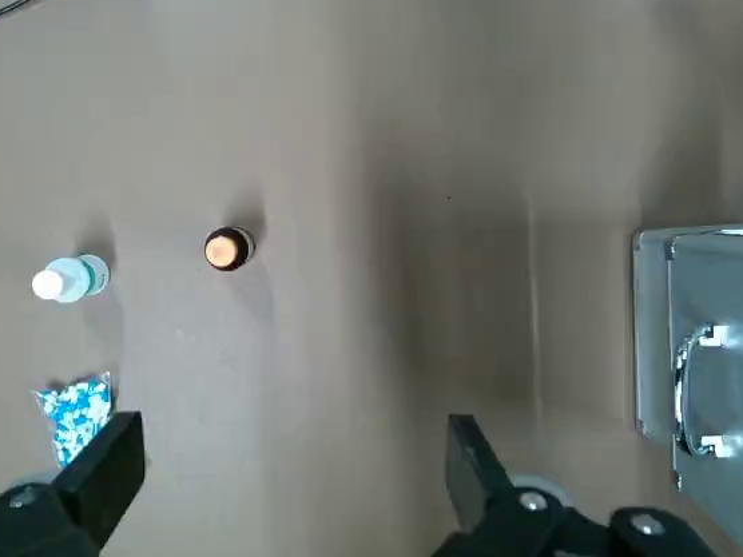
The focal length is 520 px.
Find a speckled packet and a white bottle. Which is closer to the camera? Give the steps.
Speckled packet: at (78, 408), depth ≈ 59.2 cm
White bottle: at (70, 279), depth ≈ 51.6 cm
Comparison: 51.6 < 59.2
Answer: white bottle
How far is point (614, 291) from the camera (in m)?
0.614
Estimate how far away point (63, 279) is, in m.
0.505
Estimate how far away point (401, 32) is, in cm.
59.2
